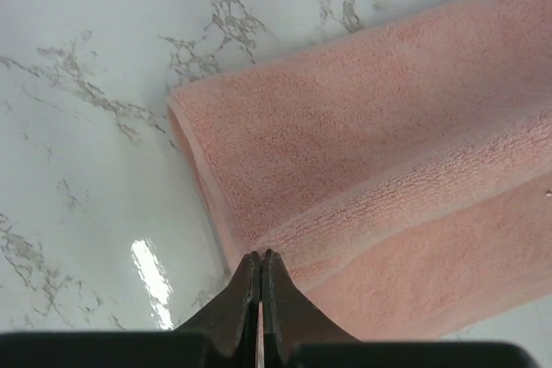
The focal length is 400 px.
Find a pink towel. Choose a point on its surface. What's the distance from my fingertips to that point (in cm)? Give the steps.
Where the fingertips would meet: pixel (261, 263), depth ≈ 14.9 cm
Pink towel: pixel (374, 206), depth ≈ 16.0 cm
Ahead = object depth - fingertip depth = 16.0 - 14.9 = 1.1 cm
Right of the fingertips ≈ 4.5 cm
Down from the fingertips ≈ -2.1 cm
Total distance = √(ahead² + right² + down²) = √(1.1² + 4.5² + (-2.1)²) = 5.1 cm
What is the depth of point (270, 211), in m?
0.227
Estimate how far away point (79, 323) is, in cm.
25.0
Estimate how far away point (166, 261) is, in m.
0.257
